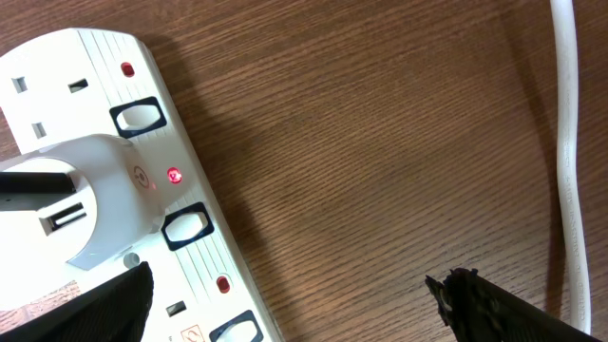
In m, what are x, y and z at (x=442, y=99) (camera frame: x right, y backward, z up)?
(0.077, -0.167, 0.039)

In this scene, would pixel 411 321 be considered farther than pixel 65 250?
Yes

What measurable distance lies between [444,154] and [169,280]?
150 mm

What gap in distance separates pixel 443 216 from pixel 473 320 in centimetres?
8.9

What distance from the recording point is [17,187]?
85 millimetres

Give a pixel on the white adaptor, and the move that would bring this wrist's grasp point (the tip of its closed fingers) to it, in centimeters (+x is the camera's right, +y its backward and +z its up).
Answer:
(77,190), offset (-7.5, -0.8, 2.8)

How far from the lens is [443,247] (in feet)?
0.535

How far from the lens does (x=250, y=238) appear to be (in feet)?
0.526

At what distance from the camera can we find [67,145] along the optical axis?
109 millimetres

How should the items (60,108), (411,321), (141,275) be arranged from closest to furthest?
1. (141,275)
2. (60,108)
3. (411,321)

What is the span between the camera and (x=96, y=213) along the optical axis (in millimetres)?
103

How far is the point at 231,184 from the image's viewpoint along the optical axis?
0.529ft

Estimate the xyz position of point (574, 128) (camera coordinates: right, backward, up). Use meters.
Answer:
(0.147, -0.165, 0.022)

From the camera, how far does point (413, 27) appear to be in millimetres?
169

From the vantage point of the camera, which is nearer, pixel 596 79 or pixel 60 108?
pixel 60 108

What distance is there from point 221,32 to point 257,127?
5.6 centimetres

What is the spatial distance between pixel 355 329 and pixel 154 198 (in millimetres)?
119

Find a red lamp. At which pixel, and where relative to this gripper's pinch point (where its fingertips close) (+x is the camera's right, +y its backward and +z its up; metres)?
[175, 175], offset (-0.057, -0.046, 0.033)

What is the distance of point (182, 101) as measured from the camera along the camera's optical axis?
0.535 ft

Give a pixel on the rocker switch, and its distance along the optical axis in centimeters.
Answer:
(186, 226), 13.8 centimeters
